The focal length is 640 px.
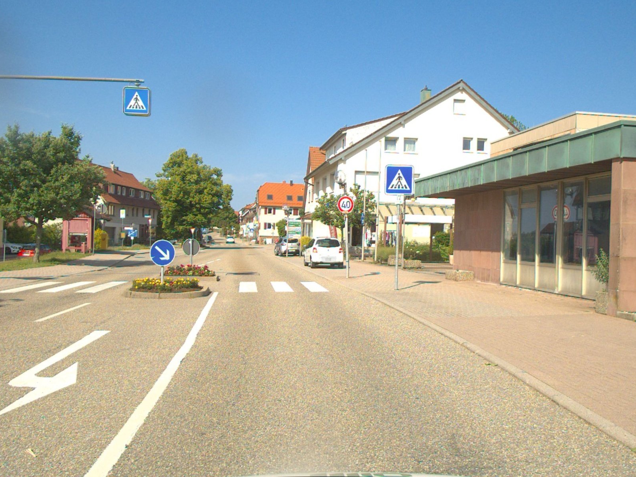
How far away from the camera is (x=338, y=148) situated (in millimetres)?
51465

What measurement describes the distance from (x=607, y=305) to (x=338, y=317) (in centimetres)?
521

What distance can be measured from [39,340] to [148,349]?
185cm

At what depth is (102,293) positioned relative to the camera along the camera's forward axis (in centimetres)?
1700

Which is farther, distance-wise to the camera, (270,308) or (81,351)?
(270,308)

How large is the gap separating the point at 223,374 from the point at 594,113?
2987cm

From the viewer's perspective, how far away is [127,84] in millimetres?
20321

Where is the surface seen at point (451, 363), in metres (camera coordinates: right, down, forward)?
(1.64, 1.46, 7.84)

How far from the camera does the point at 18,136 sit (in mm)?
28021

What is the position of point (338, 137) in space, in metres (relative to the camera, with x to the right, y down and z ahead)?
(1.65, -7.56, 50.54)

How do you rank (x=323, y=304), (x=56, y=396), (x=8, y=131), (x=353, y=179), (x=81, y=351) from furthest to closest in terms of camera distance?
(x=353, y=179) > (x=8, y=131) > (x=323, y=304) > (x=81, y=351) > (x=56, y=396)

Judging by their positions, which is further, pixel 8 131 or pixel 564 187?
pixel 8 131

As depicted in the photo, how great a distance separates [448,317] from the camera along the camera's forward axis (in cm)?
1192

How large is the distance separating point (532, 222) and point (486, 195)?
2427 millimetres

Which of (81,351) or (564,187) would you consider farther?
(564,187)

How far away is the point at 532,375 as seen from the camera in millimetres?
6944

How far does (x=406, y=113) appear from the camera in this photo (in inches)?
1857

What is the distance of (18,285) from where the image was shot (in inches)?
772

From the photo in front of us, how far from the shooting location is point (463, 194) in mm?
23016

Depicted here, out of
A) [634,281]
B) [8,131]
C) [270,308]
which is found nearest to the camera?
[634,281]

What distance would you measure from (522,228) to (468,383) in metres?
13.0

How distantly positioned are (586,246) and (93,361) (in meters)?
11.9

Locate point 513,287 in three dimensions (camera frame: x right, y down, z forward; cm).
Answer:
(570, 137, 1866)
